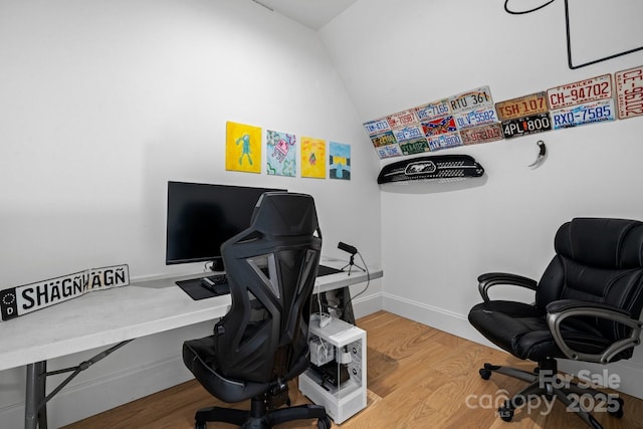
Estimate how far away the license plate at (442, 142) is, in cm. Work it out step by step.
Opposite edges: (428, 144), (461, 138)
True span ≈ 31.3 cm
Span in pixels = √((461 - 428)² + (144 - 138)²) = 34 px
Focal length ≈ 290 px
Depth = focal length · true span / span in pixels = 290 · 31.3 / 34 = 267.0 cm
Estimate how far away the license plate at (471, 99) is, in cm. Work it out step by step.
Opposite edges: (450, 105), (491, 95)
True span ≈ 35.2 cm
Span in pixels = √((491 - 450)² + (105 - 95)²) = 42 px
Depth = focal length · true span / span in pixels = 290 · 35.2 / 42 = 243.0 cm
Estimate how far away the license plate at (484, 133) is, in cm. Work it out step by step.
Opposite edges: (461, 138), (502, 130)
True span ≈ 35.3 cm
Span in pixels = √((502 - 461)² + (138 - 130)²) = 42 px
Depth = focal length · true span / span in pixels = 290 · 35.3 / 42 = 243.7 cm
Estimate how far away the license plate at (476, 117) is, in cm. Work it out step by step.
Opposite edges: (455, 121), (496, 113)
True span ≈ 35.2 cm
Span in pixels = √((496 - 455)² + (121 - 113)²) = 42 px
Depth = focal length · true span / span in pixels = 290 · 35.2 / 42 = 243.0 cm
